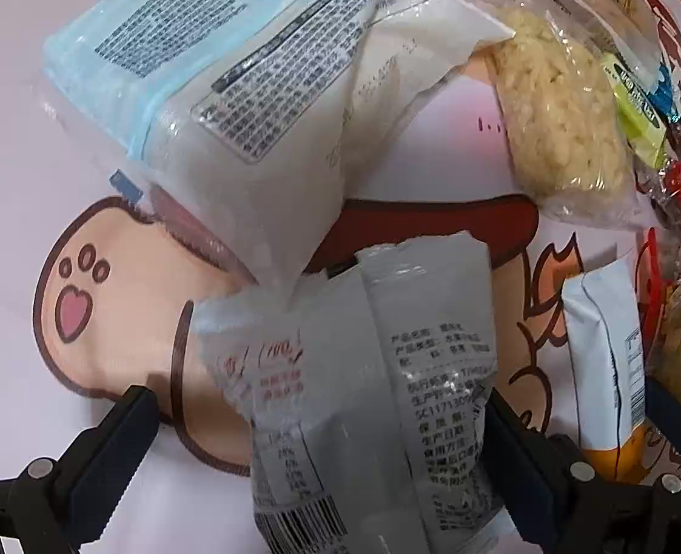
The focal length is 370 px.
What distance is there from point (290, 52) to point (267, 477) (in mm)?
102

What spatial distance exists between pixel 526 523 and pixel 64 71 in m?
0.17

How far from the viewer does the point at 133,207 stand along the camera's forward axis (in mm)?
103

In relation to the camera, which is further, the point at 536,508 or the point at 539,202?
the point at 539,202

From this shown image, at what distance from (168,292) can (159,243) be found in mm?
15

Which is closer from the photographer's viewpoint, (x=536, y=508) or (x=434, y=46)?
(x=536, y=508)

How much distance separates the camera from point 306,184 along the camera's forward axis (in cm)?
8.8

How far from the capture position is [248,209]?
81mm

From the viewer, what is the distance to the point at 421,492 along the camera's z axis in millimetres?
74

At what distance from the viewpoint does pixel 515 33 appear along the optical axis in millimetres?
111

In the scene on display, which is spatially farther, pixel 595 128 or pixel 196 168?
pixel 595 128

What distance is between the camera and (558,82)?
0.11m

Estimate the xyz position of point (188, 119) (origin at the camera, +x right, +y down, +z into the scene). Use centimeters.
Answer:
(-3.3, -3.6, 7.3)

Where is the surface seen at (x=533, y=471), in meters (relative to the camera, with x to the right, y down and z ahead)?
(0.045, 0.043, 0.068)

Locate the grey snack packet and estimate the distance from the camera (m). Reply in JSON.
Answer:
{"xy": [359, 408], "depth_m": 0.073}

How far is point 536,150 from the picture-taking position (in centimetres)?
11.2

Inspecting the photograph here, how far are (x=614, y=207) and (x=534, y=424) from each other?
95mm

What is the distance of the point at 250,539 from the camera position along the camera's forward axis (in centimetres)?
10.2
